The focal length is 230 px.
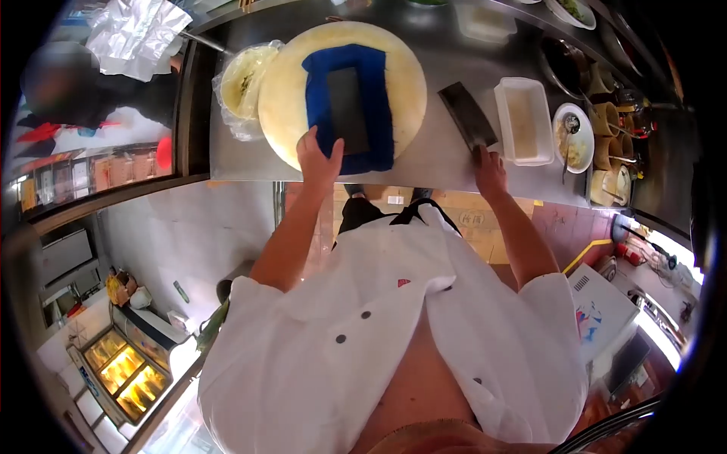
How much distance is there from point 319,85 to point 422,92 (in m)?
0.267

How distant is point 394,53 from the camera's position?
49.4cm

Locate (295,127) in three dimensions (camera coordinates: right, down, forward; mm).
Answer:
(-165, -242, 585)

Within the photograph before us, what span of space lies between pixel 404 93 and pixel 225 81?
0.539 m

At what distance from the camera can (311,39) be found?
51.8 cm

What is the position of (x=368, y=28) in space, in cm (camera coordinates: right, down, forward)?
(3.6, -52.6, 49.0)

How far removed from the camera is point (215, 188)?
1.538 metres

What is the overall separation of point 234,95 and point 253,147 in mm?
195

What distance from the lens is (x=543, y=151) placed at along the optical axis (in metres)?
0.566

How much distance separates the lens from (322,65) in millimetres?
515

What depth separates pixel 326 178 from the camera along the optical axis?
480 mm

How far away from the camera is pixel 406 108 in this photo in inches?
21.09

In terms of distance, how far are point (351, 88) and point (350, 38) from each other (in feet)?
0.589

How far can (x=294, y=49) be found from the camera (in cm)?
53.1

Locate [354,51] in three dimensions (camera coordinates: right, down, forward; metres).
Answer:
(-0.003, -0.432, 0.498)

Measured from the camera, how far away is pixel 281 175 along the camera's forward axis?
729 millimetres

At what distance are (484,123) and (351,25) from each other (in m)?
0.480
